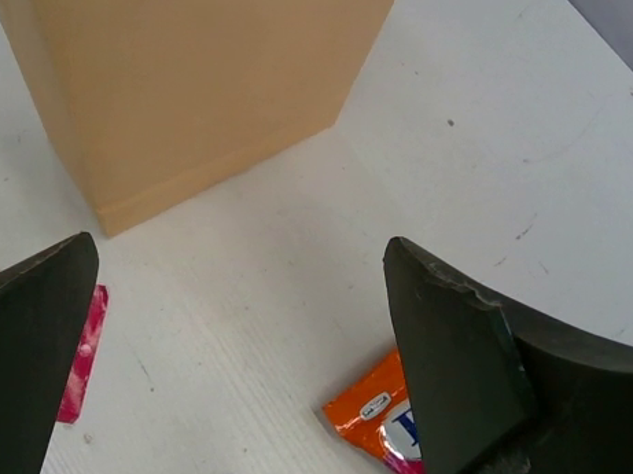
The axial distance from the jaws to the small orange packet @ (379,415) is 25 mm.
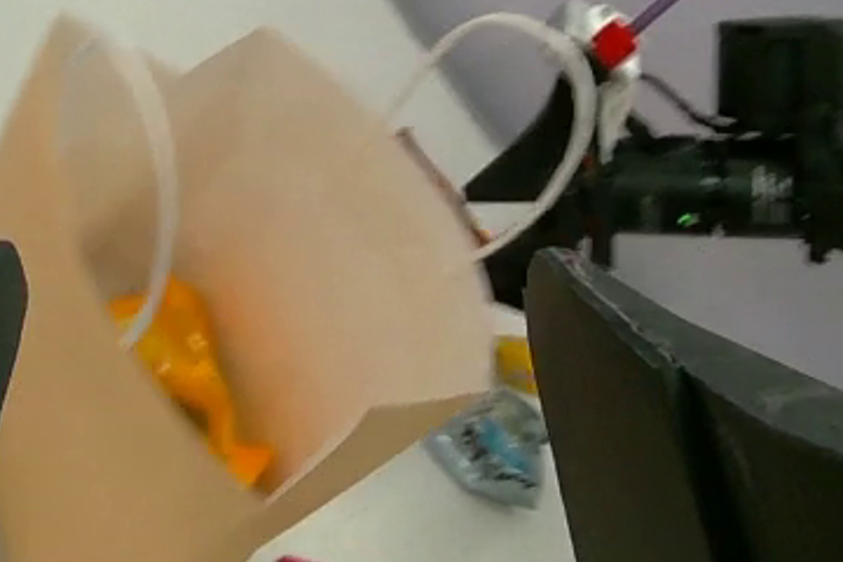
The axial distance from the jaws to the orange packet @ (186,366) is 139 mm.
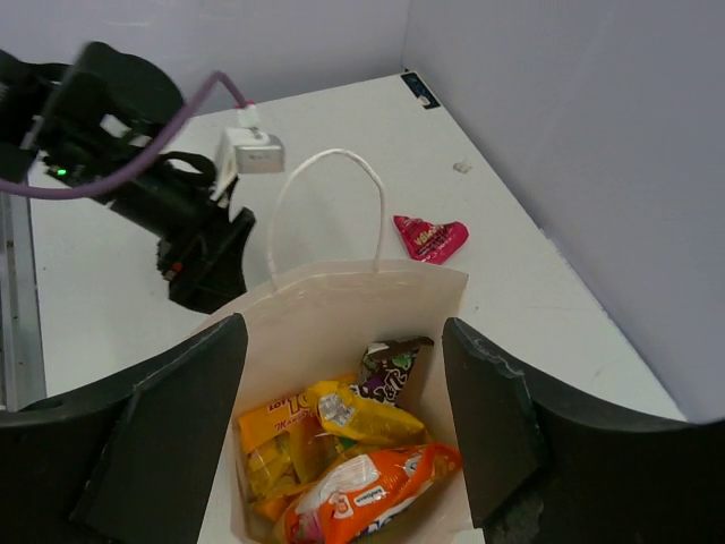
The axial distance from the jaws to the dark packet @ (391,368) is 117 mm.
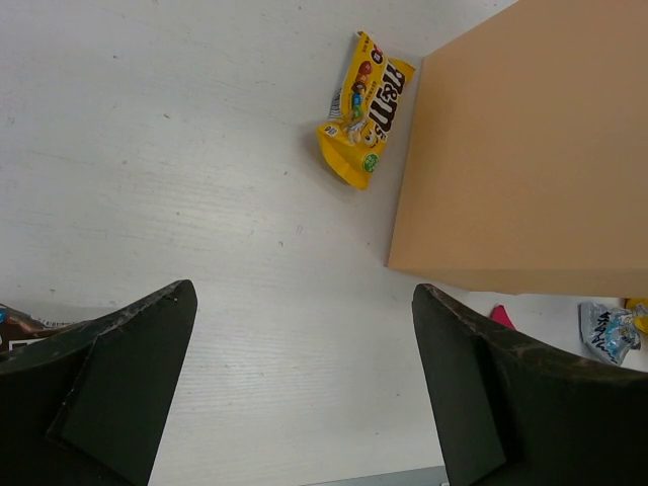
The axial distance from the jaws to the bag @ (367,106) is 209 mm.
